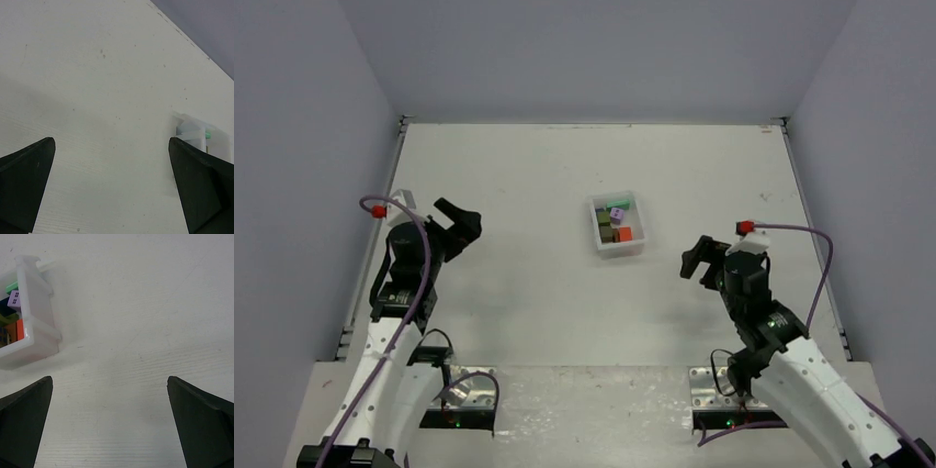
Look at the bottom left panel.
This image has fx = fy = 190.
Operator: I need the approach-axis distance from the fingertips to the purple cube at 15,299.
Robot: 7.6 in
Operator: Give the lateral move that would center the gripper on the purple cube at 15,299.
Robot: 6.4 in to the left
